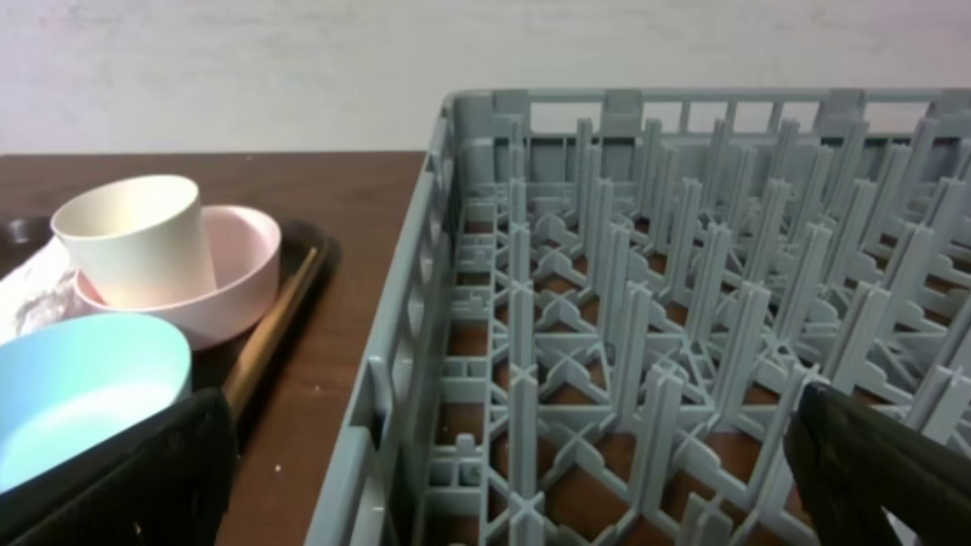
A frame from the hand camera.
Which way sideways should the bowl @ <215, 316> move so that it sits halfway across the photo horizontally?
right
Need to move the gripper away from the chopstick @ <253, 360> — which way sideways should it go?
right
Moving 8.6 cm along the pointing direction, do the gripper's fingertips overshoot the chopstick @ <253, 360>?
no
